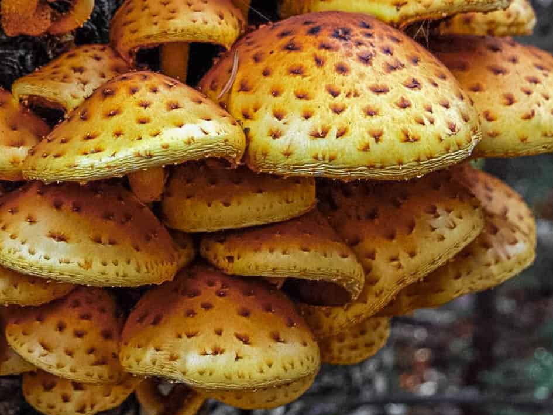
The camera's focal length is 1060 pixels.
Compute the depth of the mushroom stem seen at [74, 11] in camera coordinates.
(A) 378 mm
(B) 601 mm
A
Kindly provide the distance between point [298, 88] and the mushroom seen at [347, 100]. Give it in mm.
17 mm.
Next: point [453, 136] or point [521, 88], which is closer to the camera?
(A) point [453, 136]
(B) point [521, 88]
A
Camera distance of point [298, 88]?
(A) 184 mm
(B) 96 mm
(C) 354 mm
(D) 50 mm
C
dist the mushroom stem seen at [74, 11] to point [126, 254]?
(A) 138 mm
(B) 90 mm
B
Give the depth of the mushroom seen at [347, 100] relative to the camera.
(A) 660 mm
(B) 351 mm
B
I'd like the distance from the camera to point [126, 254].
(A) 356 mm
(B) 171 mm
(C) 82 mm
A
